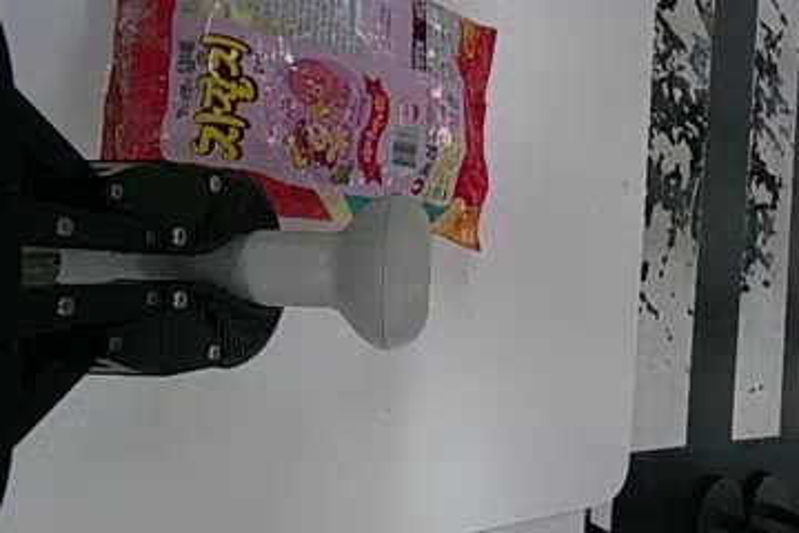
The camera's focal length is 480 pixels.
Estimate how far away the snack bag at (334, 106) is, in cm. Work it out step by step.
Actual size ~ 23.1 cm
Edge pixels: (115, 73), (483, 129)
Size in pixels = sqrt((483 - 115)**2 + (129 - 73)**2) = 372 px
Depth = focal length * actual size / size in pixels = 480 * 23.1 / 372 = 29.8 cm
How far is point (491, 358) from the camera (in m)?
0.403
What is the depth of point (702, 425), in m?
1.871
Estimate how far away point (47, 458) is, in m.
0.255
